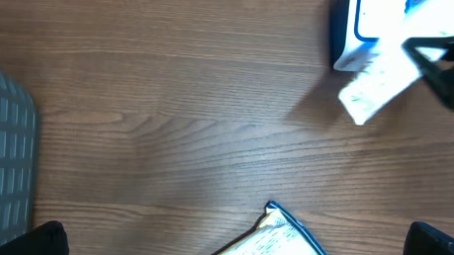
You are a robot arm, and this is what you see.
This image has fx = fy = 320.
Which way should the wrist camera pan, right or left, to push the white barcode scanner out of the image soonest? Answer: left
Say the white barcode scanner is blown rightward. Does it drift toward the middle or the edge of the image? Answer: the edge
